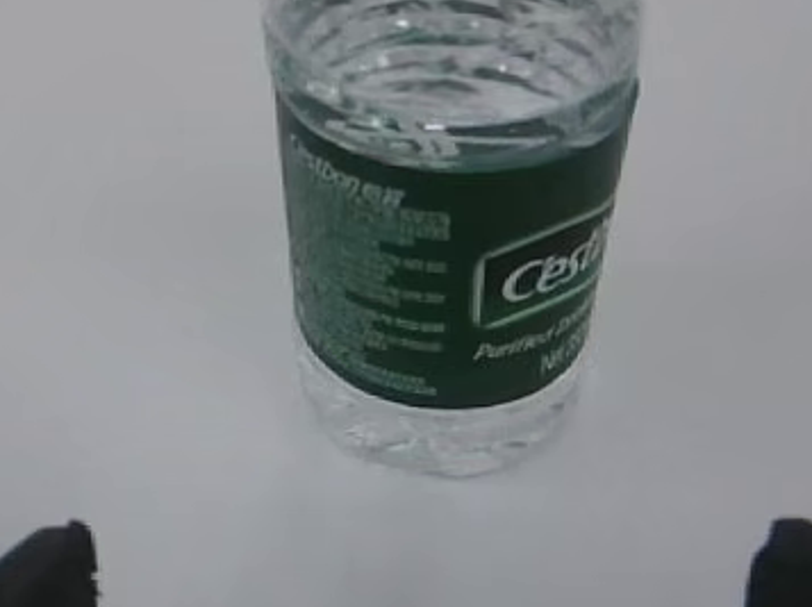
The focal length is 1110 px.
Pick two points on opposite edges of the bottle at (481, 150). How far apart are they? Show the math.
True span ≈ 5.5 cm
Opposite edges: (280, 150), (624, 150)
Span in the image = 624 − 280 = 344 px
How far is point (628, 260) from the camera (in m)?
0.266
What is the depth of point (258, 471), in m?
0.222
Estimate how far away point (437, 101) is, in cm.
16.1
